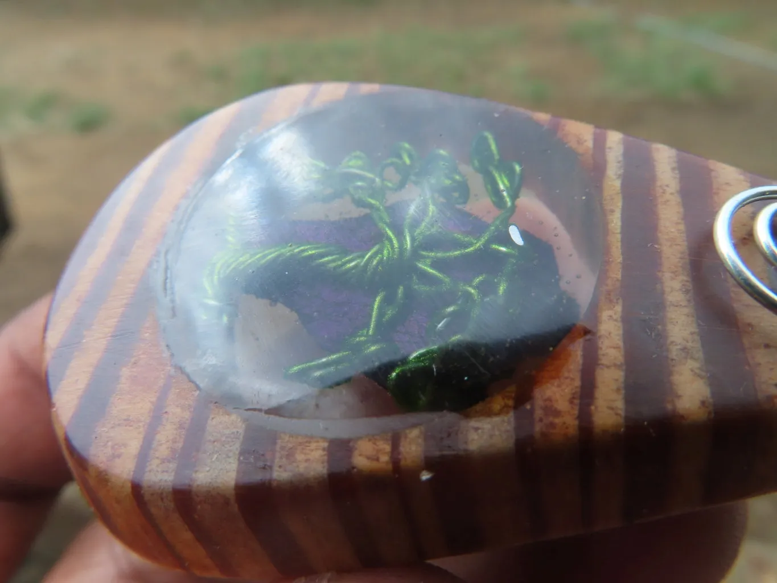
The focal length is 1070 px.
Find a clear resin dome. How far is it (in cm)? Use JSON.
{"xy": [378, 261], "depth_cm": 6.8}
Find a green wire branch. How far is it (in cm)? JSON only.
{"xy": [390, 261], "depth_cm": 6.8}
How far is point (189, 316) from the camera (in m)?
0.069
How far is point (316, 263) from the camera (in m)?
0.069
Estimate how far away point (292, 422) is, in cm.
6.4
